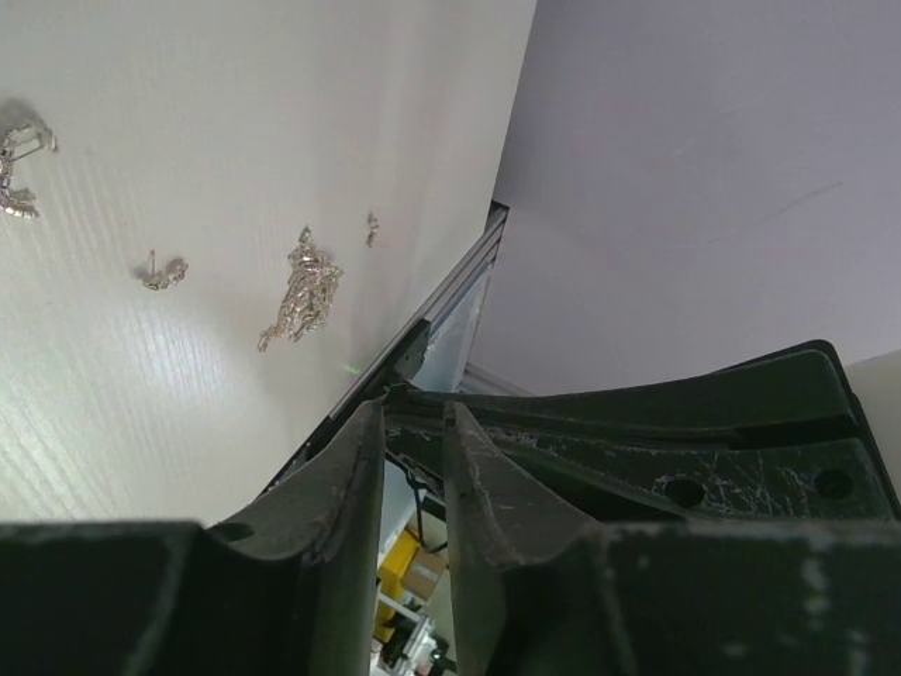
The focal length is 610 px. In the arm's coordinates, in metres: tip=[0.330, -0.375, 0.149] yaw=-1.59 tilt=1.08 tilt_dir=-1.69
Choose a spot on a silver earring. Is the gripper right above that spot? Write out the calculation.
Silver earring: at (6, 200)
Where the gripper would land: (24, 229)
Offset right in the picture ≈ 0.001 m
Offset up in the picture ≈ 0.012 m
Picture right, in the arm's axes = (cos(yaw), sin(yaw)) = (cos(-1.59), sin(-1.59)) = (-0.019, -1.000)
Picture up, in the arm's axes = (-sin(yaw), cos(yaw)) = (1.000, -0.019)
Move = offset right × picture right + offset up × picture up = 0.001 × (-0.019, -1.000) + 0.012 × (1.000, -0.019) = (0.012, -0.001) m
Goal = tip + move = (0.330, -0.375) + (0.012, -0.001) = (0.342, -0.376) m
Length of the move = √(0.012² + (-0.001)²) = 0.012 m
Lined up (within 0.02 m)? 0.012 < 0.02, so yes
